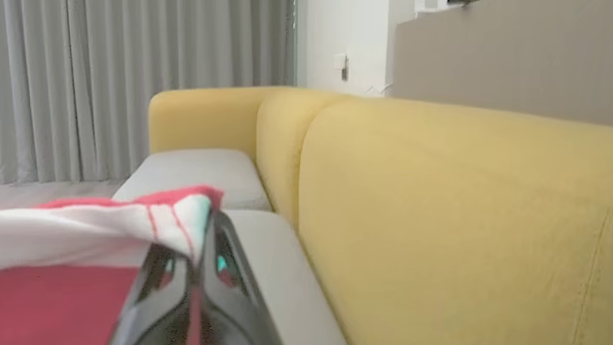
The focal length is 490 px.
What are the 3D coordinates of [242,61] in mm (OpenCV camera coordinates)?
(-439, -767, 3407)

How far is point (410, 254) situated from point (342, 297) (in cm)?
31.8

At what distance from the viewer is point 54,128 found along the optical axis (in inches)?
127.22

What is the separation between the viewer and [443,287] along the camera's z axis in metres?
0.541

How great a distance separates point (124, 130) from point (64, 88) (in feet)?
1.683

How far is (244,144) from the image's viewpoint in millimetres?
2617

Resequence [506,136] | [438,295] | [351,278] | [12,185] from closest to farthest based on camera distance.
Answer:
[438,295], [506,136], [351,278], [12,185]

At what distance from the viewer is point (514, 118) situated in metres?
0.719

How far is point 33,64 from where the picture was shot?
3.134m

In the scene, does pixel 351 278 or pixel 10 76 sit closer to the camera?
pixel 351 278

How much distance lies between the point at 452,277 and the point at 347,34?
1.700 m

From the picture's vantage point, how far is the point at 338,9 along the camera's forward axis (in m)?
2.221

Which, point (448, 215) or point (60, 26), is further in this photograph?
point (60, 26)

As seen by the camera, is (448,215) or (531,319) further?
(448,215)

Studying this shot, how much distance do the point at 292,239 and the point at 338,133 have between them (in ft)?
0.962

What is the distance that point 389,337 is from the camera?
674mm

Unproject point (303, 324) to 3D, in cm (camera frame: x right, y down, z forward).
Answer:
(-0.6, 24.2, 79.3)

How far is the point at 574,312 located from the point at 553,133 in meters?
0.244

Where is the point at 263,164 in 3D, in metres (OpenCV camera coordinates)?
(-0.180, -0.035, 2.079)

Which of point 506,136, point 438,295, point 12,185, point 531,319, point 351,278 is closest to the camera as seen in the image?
point 531,319

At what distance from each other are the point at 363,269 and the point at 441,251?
0.876ft

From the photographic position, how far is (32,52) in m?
3.122

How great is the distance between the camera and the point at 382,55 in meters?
1.680
